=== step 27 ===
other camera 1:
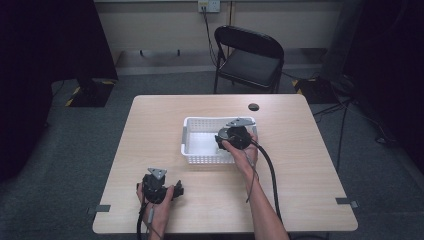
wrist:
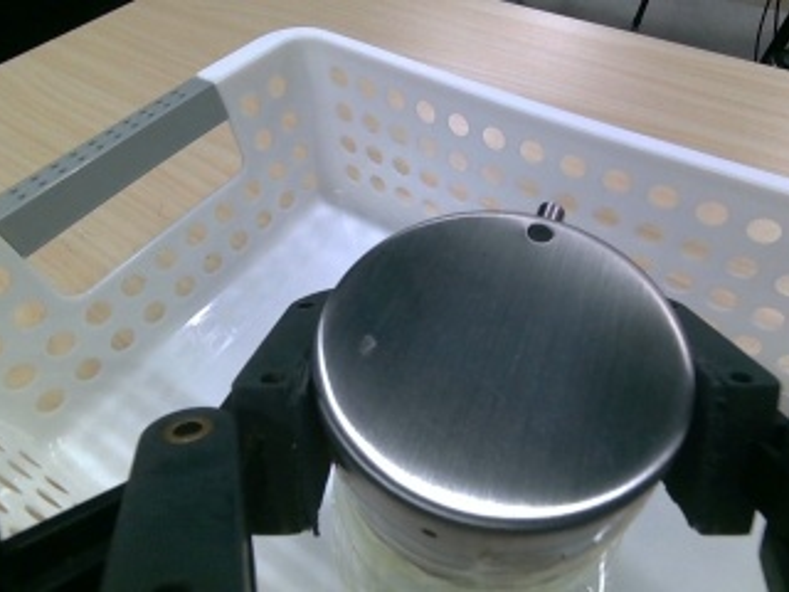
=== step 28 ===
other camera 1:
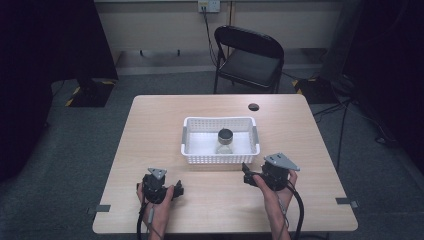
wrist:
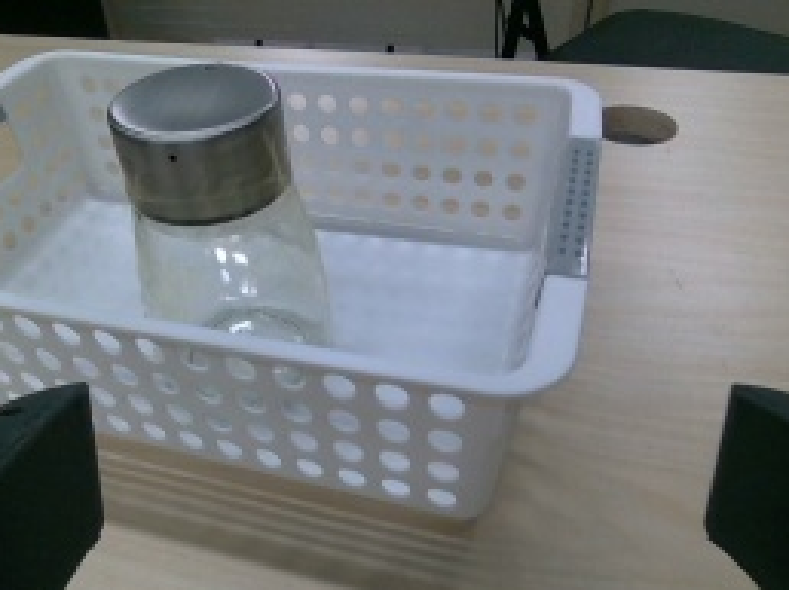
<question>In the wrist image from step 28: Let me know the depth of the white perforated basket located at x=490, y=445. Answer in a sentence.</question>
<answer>The camera sees the white perforated basket located at x=490, y=445 at a depth of 17.3 centimeters.</answer>
